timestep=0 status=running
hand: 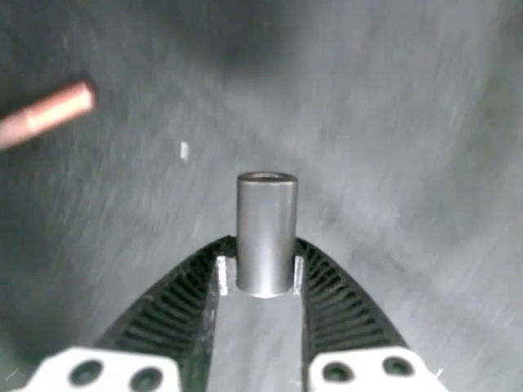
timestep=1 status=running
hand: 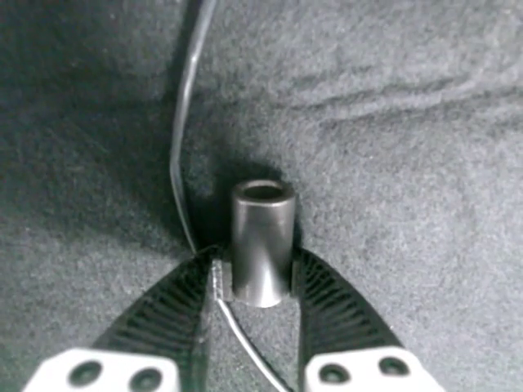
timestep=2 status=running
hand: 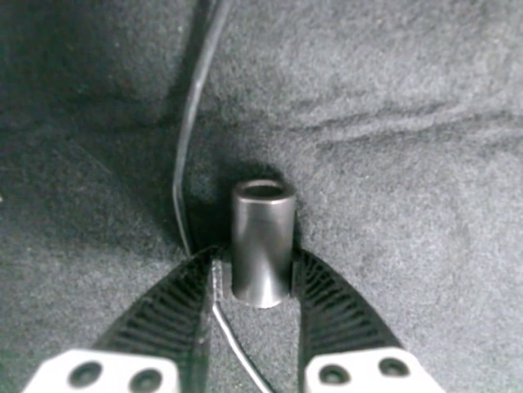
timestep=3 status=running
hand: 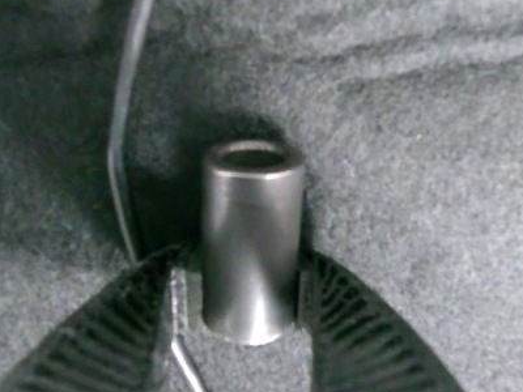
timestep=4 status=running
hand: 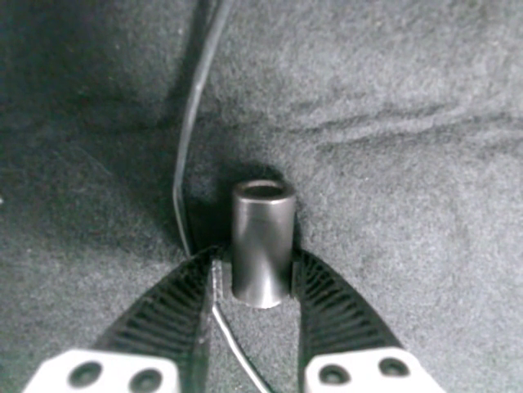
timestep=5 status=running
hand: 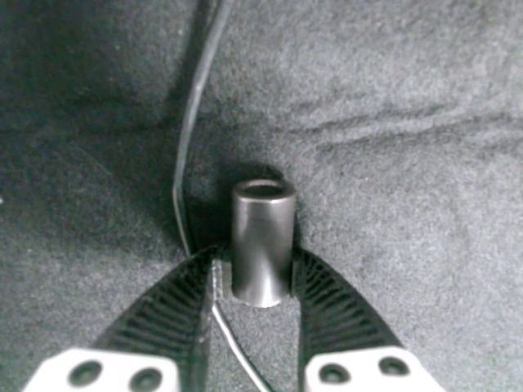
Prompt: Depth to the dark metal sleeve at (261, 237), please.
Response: roughly 119 mm

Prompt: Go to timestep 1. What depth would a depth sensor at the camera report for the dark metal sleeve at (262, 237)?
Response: roughly 119 mm

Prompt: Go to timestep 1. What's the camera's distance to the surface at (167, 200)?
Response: roughly 148 mm

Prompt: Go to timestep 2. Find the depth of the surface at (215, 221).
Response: roughly 152 mm

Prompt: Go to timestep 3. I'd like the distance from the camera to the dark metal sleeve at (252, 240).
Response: roughly 121 mm

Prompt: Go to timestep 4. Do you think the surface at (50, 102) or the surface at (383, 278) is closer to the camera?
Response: the surface at (50, 102)

